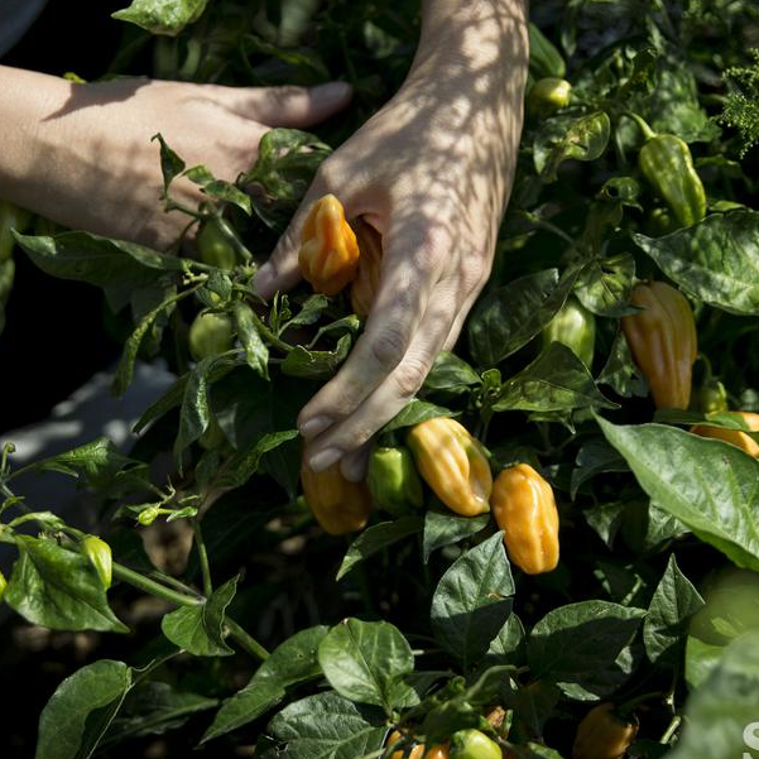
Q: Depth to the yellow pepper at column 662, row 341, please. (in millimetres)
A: 691 mm
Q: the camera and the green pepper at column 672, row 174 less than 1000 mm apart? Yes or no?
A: yes
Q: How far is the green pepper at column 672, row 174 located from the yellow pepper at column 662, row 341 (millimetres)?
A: 71 mm
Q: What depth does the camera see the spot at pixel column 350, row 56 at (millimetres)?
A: 816 mm
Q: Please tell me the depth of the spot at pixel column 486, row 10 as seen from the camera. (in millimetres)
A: 733 mm
